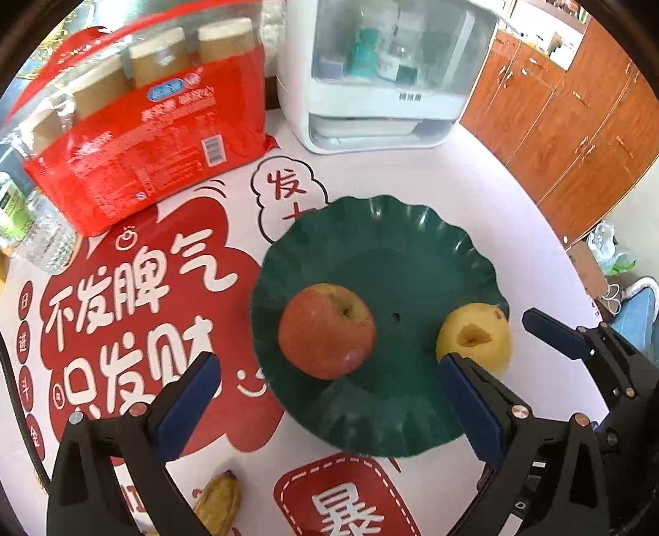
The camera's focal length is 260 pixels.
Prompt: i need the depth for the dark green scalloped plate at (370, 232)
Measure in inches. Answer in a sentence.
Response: From the lens, the dark green scalloped plate at (370, 232) is about 10.1 in away.

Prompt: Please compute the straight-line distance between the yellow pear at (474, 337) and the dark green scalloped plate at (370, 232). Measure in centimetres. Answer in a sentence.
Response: The actual distance between the yellow pear at (474, 337) and the dark green scalloped plate at (370, 232) is close to 14.0 cm.

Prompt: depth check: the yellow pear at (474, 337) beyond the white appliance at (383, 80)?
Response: no

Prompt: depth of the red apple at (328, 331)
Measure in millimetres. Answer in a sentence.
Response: Along the camera's viewing axis, the red apple at (328, 331) is 158 mm out.

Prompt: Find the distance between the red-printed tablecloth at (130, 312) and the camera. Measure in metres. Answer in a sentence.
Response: In camera coordinates, the red-printed tablecloth at (130, 312) has a depth of 0.201 m.

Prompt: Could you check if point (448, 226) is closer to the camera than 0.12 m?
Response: no

